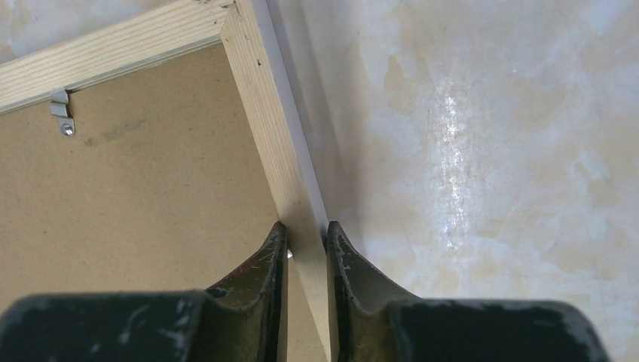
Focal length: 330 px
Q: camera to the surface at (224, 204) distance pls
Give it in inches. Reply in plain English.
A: The surface at (224, 204) is at a depth of 6.2 in.
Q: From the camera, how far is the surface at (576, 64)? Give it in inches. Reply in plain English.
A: Along the camera's viewing axis, the surface at (576, 64) is 4.8 in out.
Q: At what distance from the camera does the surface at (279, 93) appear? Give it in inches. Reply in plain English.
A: Measured from the camera, the surface at (279, 93) is 5.0 in away.
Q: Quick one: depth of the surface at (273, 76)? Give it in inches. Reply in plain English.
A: The photo places the surface at (273, 76) at a depth of 4.9 in.
